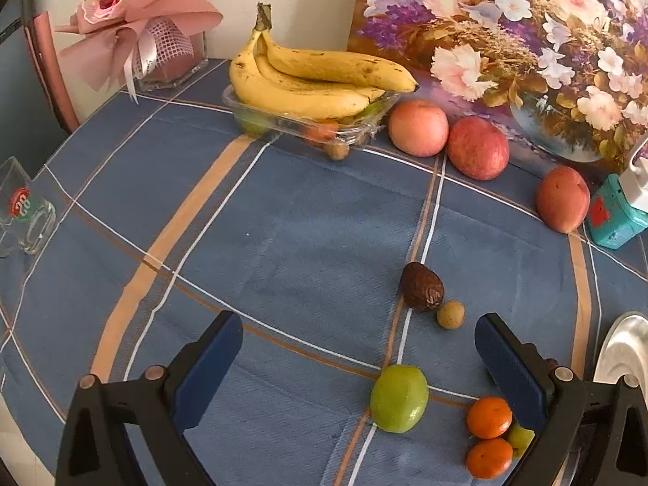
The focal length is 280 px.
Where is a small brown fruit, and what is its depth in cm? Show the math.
Position in the image: (421, 287)
Endpoints: (410, 307), (431, 270)
Span in pixels = sqrt((431 - 410)**2 + (307 - 270)**2) = 43 px
Actual span ~ 3.4 cm
Depth = focal length * actual span / span in pixels = 280 * 3.4 / 43 = 22.1 cm
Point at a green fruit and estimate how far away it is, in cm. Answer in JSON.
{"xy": [398, 400], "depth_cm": 15.5}
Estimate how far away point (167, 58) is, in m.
0.283
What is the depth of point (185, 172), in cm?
27.2
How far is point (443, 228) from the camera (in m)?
0.268
